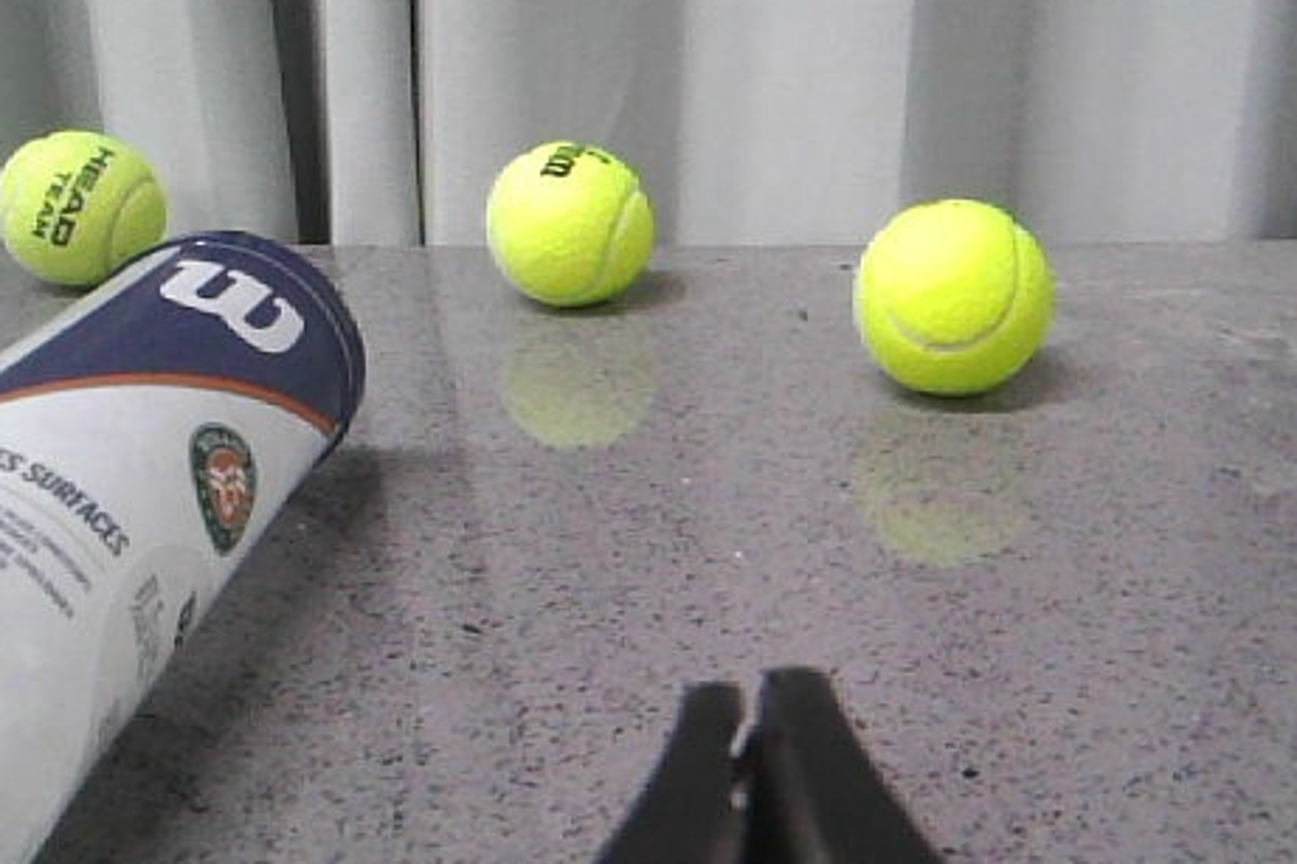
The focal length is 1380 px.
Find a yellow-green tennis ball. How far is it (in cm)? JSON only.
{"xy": [77, 201], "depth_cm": 57.2}
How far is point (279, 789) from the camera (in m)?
0.277
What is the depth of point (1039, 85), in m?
0.669
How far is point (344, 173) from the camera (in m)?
0.652
